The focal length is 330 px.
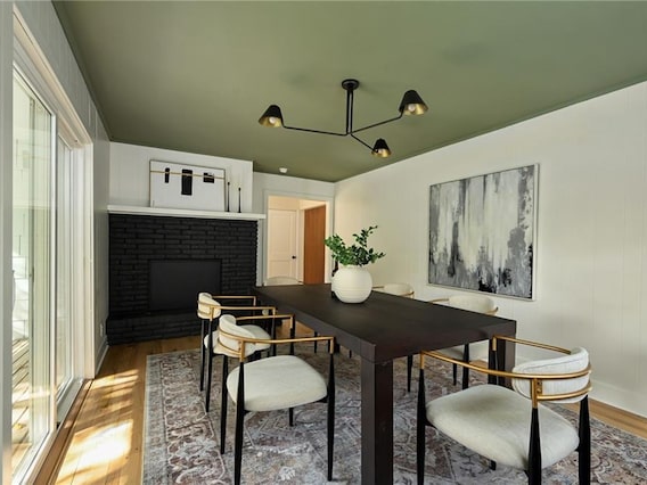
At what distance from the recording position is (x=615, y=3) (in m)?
1.58

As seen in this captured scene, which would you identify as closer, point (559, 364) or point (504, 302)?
point (559, 364)

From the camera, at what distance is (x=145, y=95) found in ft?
9.06

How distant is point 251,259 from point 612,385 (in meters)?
4.15

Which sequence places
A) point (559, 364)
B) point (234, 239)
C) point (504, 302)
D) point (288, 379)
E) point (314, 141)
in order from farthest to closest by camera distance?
point (234, 239), point (314, 141), point (504, 302), point (288, 379), point (559, 364)

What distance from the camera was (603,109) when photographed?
97.3 inches

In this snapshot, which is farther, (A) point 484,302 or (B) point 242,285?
(B) point 242,285

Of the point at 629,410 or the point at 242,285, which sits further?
the point at 242,285

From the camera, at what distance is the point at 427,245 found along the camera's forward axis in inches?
159

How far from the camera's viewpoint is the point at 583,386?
1.20 meters

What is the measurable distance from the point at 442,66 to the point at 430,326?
65.8 inches

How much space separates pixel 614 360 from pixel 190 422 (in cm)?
301

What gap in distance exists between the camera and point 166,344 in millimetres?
3843

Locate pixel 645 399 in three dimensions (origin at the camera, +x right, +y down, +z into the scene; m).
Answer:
(2.22, 1.08, 2.24)

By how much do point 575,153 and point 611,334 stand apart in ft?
4.66

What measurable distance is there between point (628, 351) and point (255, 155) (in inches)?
168

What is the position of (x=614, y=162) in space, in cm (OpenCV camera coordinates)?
(215, -59, 241)

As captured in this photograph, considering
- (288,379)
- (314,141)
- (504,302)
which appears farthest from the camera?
(314,141)

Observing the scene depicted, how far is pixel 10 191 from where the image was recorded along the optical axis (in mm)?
1190

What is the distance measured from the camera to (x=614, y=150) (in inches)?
94.9

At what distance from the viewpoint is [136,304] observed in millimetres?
4172

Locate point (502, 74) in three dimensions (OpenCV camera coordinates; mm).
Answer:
(1227, -1147, 2248)

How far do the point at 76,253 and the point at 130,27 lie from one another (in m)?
1.72
